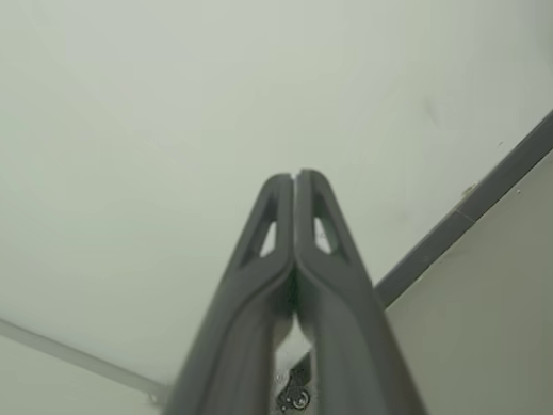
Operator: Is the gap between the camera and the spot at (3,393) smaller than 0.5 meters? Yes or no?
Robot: no
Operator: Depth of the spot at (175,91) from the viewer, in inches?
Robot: 30.0 inches
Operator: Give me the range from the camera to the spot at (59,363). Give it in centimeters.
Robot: 105.8 centimeters
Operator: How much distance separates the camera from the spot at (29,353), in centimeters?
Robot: 103.7 centimeters
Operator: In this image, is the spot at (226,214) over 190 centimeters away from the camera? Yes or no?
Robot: no
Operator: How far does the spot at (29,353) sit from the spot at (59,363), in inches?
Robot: 2.4 inches
